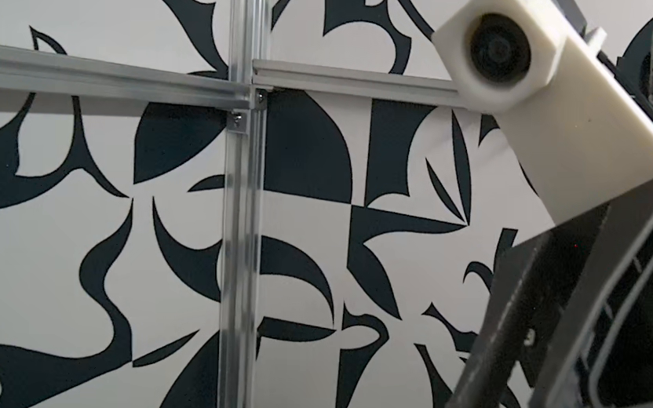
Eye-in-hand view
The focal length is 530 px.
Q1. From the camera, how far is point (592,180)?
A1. Around 0.148 m.

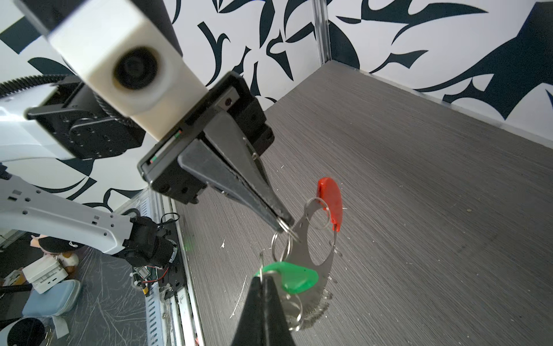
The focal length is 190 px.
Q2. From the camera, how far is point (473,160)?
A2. Around 0.369 m.

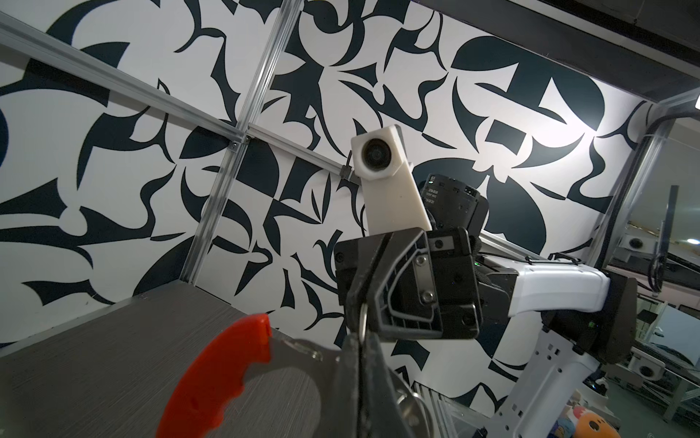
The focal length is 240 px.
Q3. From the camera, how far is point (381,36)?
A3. Around 0.691 m.

